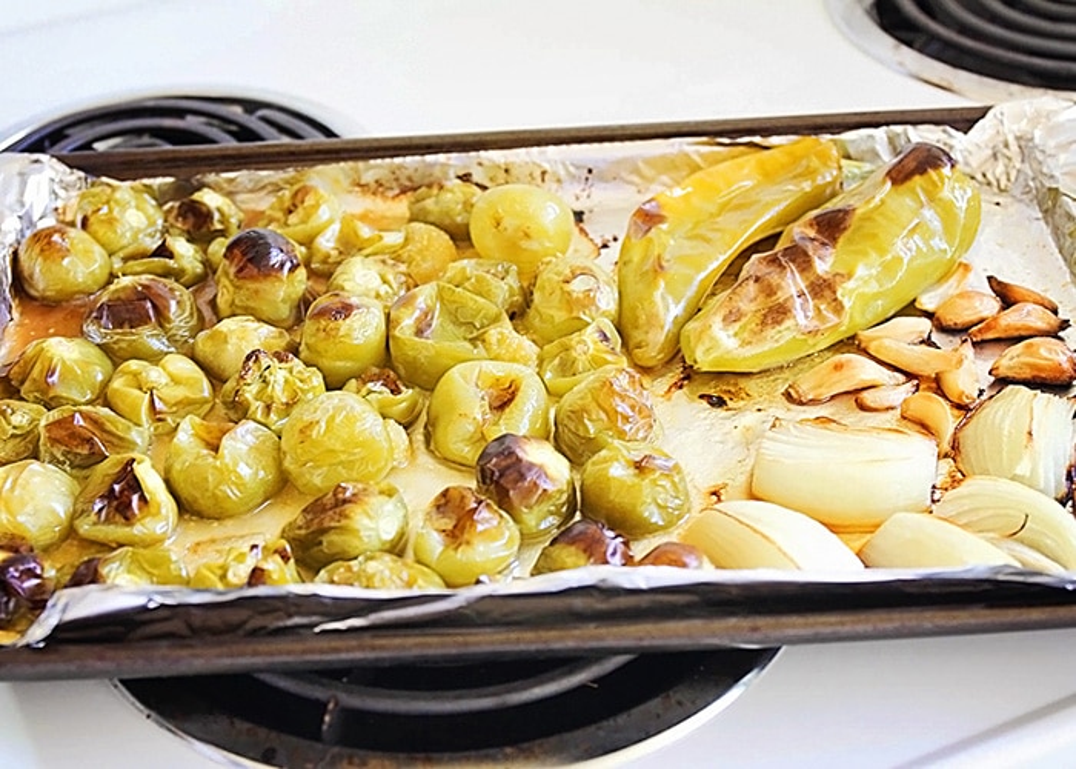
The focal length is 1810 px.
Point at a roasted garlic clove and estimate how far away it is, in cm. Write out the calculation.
Pixel: (841, 379)
Opposite edges: (784, 391), (903, 374)
Span in pixels = √((903 - 784)² + (391 - 374)²) = 120 px
Actual span ≈ 4.7 cm
Depth = focal length × actual span / span in pixels = 1810 × 4.7 / 120 = 70.9 cm
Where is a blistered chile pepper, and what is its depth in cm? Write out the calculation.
Pixel: (841, 266)
Opposite edges: (690, 365), (970, 180)
Span in pixels = √((970 - 690)² + (365 - 180)²) = 336 px
Actual span ≈ 13.6 cm
Depth = focal length × actual span / span in pixels = 1810 × 13.6 / 336 = 73.3 cm
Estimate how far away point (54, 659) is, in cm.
57.8
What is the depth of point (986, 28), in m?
0.851
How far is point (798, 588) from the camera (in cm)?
58.9
